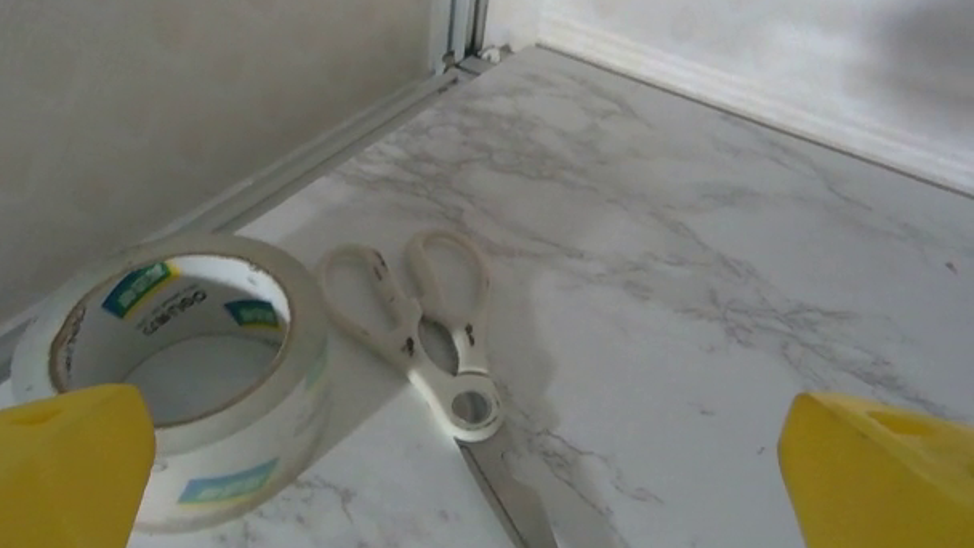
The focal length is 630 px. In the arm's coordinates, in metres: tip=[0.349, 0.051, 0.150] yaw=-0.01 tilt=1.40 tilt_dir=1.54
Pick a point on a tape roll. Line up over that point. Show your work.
Tape roll: pixel (293, 380)
Going straight down, the gripper lands: below the image
Error right in the image ≈ -0.049 m
Error up in the image ≈ 0.076 m
Image right, in the arm's axes = (cos(yaw), sin(yaw)) = (cos(-0.01), sin(-0.01)) = (1.000, -0.010)
Image up, in the arm's axes = (-sin(yaw), cos(yaw)) = (0.010, 1.000)
Move = error right × image right + error up × image up = -0.049 × (1.000, -0.010) + 0.076 × (0.010, 1.000) = (-0.048, 0.076) m
Goal = tip + move = (0.349, 0.051) + (-0.048, 0.076) = (0.301, 0.127) m
Distance to move = √((-0.048)² + 0.076²) = 0.090 m
Lined up before the move (within 0.02 m)? 0.090 ≥ 0.02, so no
